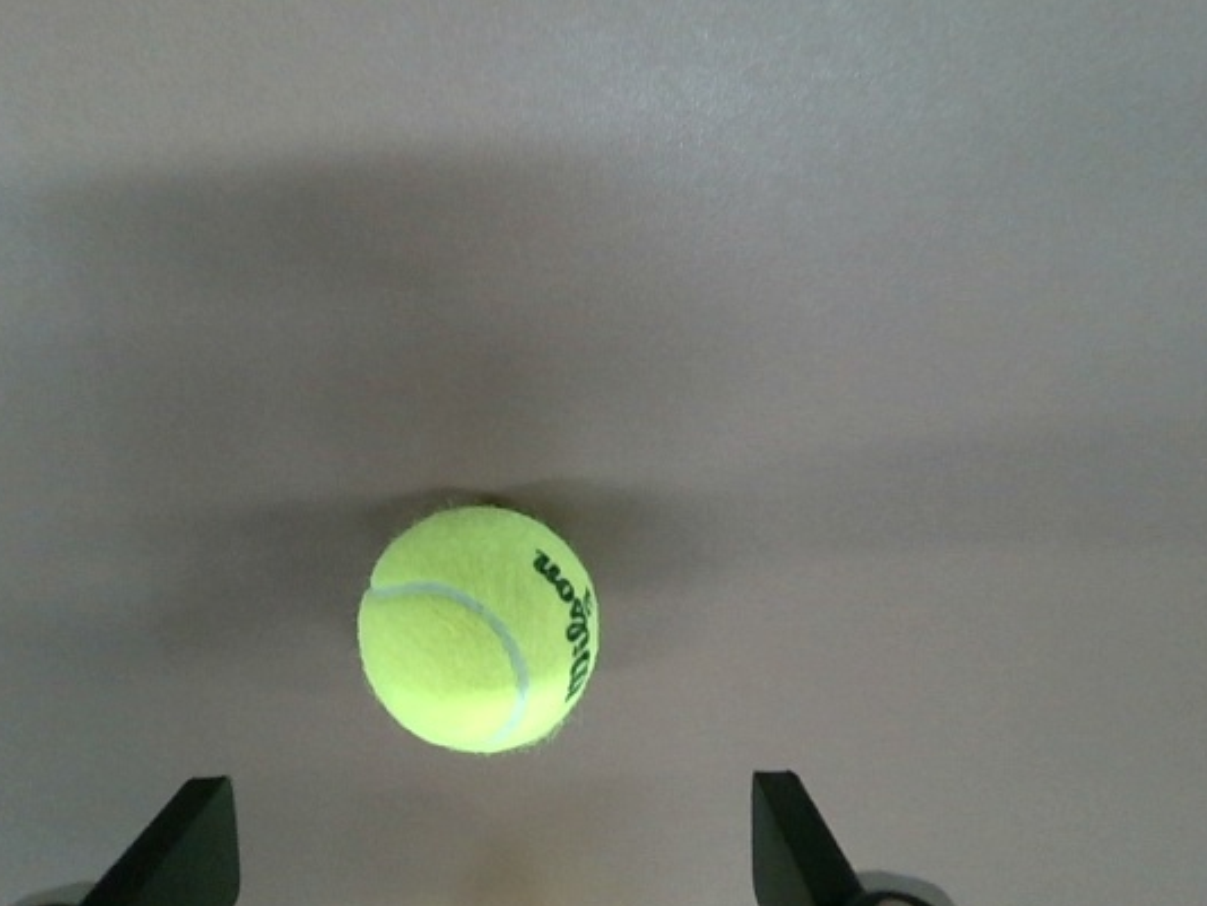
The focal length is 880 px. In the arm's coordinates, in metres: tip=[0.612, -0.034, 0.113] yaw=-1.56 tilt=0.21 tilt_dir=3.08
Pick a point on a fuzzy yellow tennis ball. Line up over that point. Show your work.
Fuzzy yellow tennis ball: pixel (480, 604)
Spot straight below the gripper: (510, 627)
Gap right in the picture ≈ -0.008 m
Gap up in the picture ≈ 0.005 m
Picture right, in the arm's axes = (cos(yaw), sin(yaw)) = (cos(-1.56), sin(-1.56)) = (0.011, -1.000)
Picture up, in the arm's axes = (-sin(yaw), cos(yaw)) = (1.000, 0.011)
Move = gap right * picture right + gap up * picture up = -0.008 * (0.011, -1.000) + 0.005 * (1.000, 0.011) = (0.005, 0.008) m
Target = tip + move = (0.612, -0.034) + (0.005, 0.008) = (0.617, -0.026) m
Length of the move = sqrt(0.005^2 + 0.008^2) = 0.009 m
Lined up before moving (within 0.02 m)? 0.009 < 0.02, so yes
